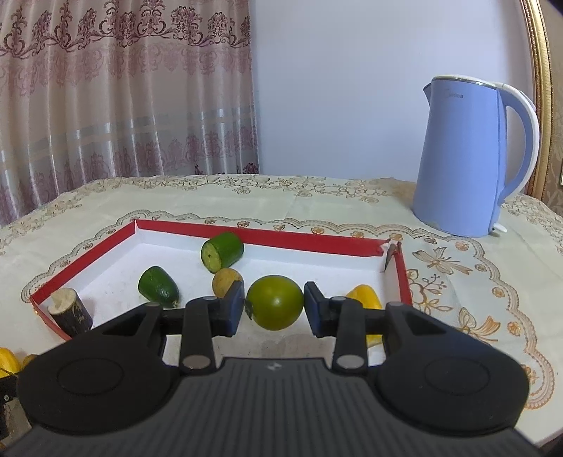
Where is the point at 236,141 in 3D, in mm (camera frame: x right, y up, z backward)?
(-190, 417, -1292)

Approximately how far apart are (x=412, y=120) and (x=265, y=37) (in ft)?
2.611

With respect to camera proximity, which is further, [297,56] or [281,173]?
[281,173]

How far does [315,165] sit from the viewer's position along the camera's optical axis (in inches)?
47.53

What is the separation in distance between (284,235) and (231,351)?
0.132 metres

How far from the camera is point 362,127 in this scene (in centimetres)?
102.3

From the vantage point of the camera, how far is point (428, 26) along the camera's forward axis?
0.688 metres

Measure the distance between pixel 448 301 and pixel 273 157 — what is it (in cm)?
120.2

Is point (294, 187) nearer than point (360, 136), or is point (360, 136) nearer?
point (294, 187)

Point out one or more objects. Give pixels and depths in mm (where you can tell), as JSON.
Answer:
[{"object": "patterned curtain", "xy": [123, 98], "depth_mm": 821}, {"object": "blue kettle", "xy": [467, 154], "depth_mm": 280}, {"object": "pale wall", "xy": [334, 87], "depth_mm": 1015}, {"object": "small brown longan", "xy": [225, 279]}, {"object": "round green fruit", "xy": [274, 306], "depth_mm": 122}]

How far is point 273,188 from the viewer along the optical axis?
510mm

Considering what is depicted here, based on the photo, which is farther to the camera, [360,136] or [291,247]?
[360,136]

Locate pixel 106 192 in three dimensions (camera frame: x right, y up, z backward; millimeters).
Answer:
(-417, 74, -558)

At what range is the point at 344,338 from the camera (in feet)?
0.222

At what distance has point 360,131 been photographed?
1.034 metres

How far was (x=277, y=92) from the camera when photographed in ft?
3.812

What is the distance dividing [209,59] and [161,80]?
29.3cm

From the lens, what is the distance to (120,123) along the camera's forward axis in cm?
84.0
